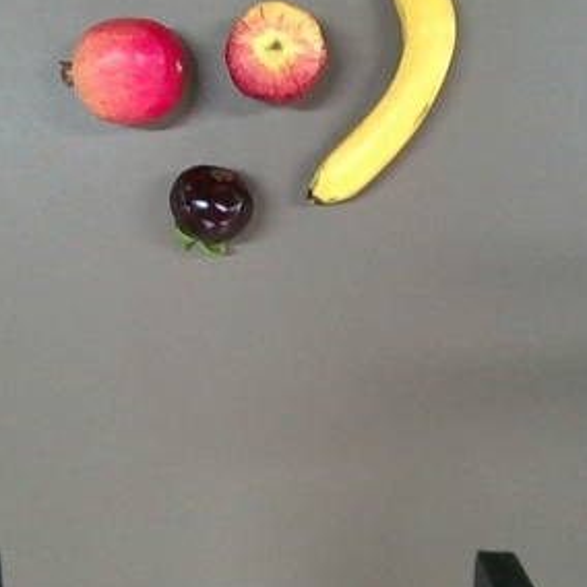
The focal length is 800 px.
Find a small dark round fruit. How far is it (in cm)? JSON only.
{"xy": [209, 197], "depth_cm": 57.3}
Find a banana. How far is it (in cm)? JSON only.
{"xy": [426, 11], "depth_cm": 56.3}
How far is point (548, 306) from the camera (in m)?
0.63
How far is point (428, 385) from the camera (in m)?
0.64
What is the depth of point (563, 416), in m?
0.65
